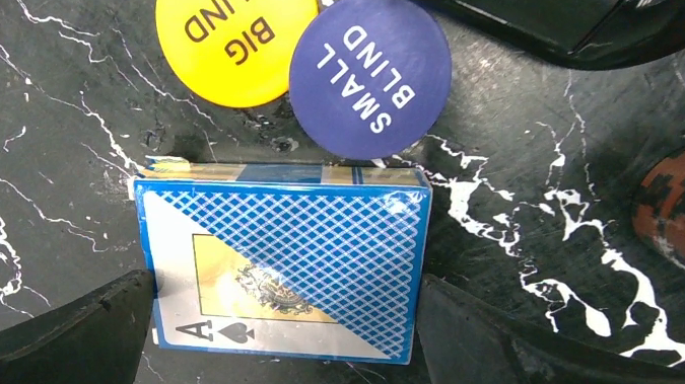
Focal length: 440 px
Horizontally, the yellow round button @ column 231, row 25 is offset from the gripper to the left.
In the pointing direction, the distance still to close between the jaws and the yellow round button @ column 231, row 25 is 2 in.
